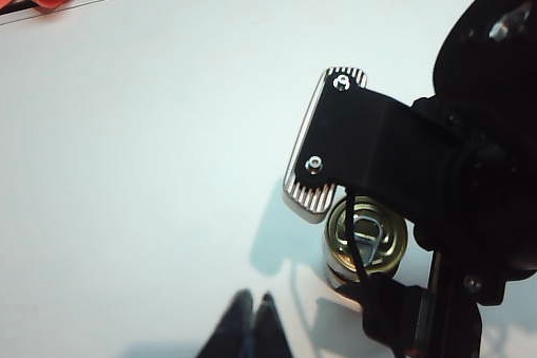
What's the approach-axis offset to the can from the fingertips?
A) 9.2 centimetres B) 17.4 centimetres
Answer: B
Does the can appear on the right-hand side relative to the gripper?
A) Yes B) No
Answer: A
